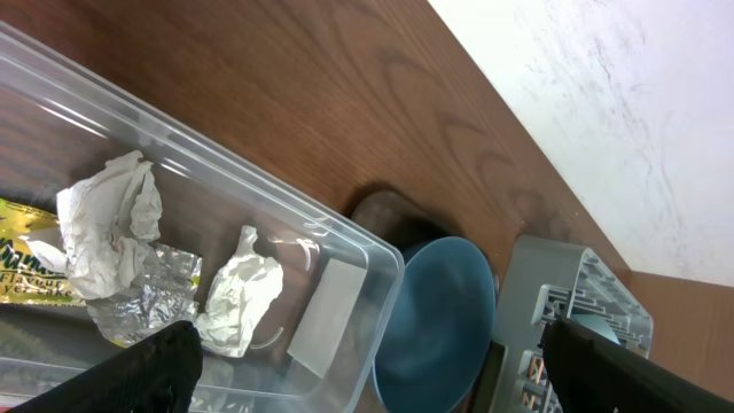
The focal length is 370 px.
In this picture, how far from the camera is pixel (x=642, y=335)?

791 millimeters.

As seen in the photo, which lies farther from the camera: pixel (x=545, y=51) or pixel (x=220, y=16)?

Pixel (x=545, y=51).

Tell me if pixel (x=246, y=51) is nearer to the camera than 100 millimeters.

No.

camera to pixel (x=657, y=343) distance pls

922 millimeters.

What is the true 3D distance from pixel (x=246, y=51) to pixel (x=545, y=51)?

342 millimeters.

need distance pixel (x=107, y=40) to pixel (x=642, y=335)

1012 millimeters.

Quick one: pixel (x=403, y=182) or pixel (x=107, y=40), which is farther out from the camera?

Pixel (x=403, y=182).

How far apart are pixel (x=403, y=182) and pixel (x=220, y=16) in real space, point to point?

237 millimeters.

